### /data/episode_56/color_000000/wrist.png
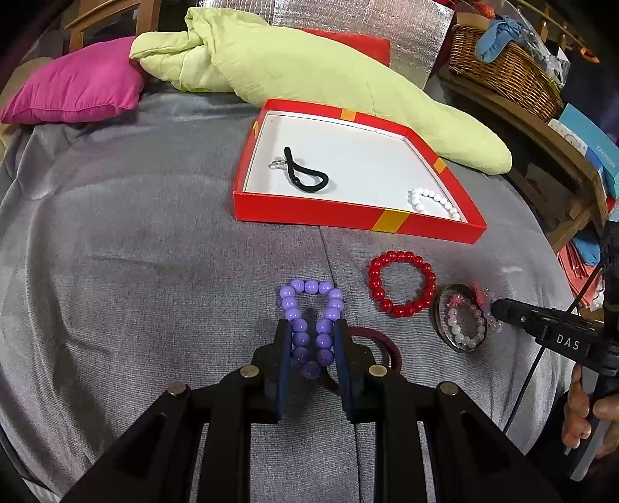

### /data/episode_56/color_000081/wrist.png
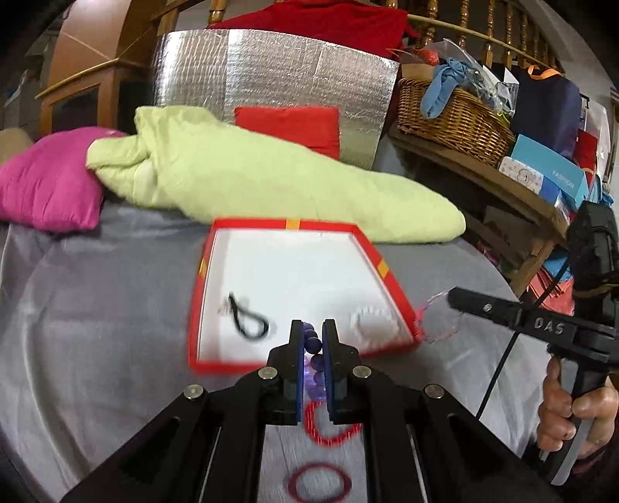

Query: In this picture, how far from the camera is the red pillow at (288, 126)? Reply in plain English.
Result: The estimated depth of the red pillow at (288, 126) from the camera is 784 millimetres.
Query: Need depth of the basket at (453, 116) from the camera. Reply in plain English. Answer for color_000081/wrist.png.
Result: The camera sees the basket at (453, 116) at a depth of 541 millimetres.
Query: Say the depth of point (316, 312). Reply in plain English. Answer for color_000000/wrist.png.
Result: Along the camera's viewing axis, point (316, 312) is 153 millimetres out.
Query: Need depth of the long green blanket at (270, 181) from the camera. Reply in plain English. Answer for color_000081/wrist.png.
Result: The range from the camera to the long green blanket at (270, 181) is 376 millimetres.
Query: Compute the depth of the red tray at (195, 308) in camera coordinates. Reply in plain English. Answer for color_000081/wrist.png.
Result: The distance from the camera to the red tray at (195, 308) comes out to 244 millimetres.
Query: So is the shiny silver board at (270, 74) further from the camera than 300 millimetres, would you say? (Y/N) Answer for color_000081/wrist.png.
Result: Y
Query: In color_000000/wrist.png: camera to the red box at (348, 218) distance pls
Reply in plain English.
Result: From where the picture was taken, the red box at (348, 218) is about 196 millimetres away.
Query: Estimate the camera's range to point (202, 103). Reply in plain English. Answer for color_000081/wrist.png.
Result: From where the picture was taken, point (202, 103) is about 699 millimetres away.
